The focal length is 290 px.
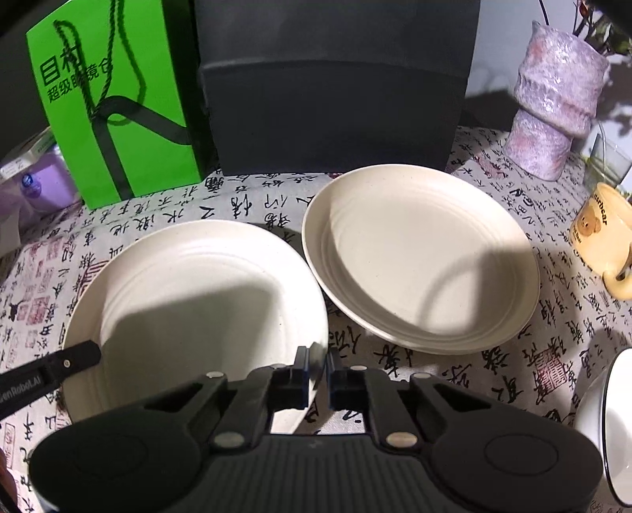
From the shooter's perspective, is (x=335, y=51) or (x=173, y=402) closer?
(x=173, y=402)

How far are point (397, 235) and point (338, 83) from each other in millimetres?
152

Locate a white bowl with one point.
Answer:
(608, 426)

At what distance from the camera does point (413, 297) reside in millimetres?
210

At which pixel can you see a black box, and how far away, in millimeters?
(331, 91), 230 millimeters

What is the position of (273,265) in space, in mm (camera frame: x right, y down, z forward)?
(-29, -13, 195)

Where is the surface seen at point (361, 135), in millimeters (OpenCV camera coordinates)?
(45, -150, 266)

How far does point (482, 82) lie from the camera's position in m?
0.747

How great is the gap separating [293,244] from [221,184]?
0.127m

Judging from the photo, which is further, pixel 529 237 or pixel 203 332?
pixel 529 237

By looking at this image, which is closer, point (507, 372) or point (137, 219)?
point (507, 372)

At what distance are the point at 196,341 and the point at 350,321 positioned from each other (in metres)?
0.103

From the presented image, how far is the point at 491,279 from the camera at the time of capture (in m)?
0.217

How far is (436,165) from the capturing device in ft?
0.944

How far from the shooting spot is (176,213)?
271mm

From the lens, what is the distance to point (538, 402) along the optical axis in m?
0.153

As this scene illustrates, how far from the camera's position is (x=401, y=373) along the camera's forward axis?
0.578 ft

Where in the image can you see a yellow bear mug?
[600,232]

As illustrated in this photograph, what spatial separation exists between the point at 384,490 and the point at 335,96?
0.940 feet

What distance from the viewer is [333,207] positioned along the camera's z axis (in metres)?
0.249

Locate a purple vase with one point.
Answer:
(553, 98)

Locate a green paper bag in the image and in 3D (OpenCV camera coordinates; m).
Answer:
(114, 107), at (-0.207, -0.182, 0.205)
